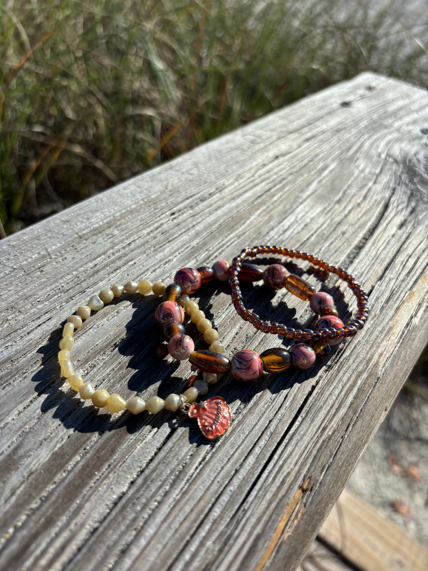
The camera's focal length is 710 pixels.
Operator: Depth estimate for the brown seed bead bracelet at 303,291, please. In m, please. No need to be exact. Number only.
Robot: 0.31
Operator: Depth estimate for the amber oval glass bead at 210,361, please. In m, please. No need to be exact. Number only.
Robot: 0.28
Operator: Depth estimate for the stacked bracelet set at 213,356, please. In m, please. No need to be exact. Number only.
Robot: 0.28
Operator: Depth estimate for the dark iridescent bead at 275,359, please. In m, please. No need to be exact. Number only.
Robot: 0.28
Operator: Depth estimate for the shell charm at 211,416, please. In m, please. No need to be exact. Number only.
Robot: 0.26
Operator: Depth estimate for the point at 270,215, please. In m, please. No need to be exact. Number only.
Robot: 0.36
